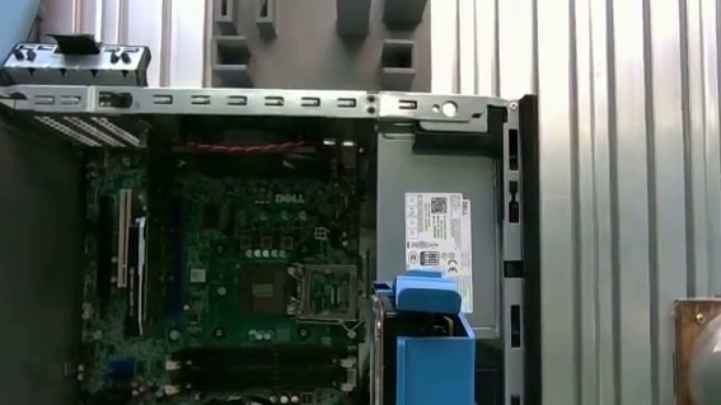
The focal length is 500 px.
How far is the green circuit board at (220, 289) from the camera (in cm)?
43.8
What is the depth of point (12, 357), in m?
0.335
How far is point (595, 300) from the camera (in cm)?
49.0
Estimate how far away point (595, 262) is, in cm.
49.1
